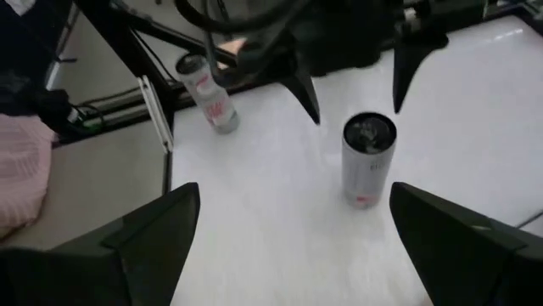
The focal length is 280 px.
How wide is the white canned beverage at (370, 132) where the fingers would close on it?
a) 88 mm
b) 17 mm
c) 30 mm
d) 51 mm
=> d
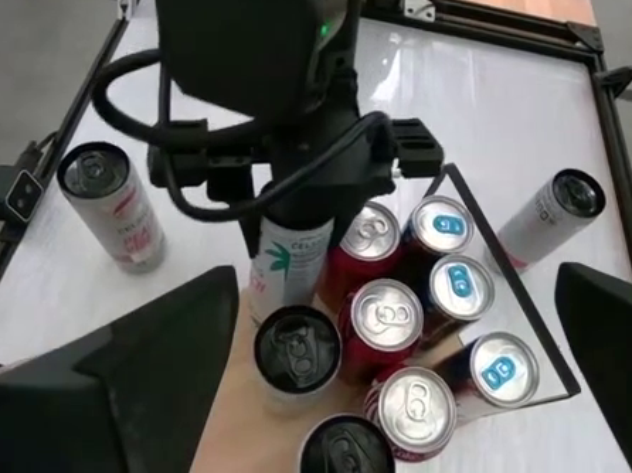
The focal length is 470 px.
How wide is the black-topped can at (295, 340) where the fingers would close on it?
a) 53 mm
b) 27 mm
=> a
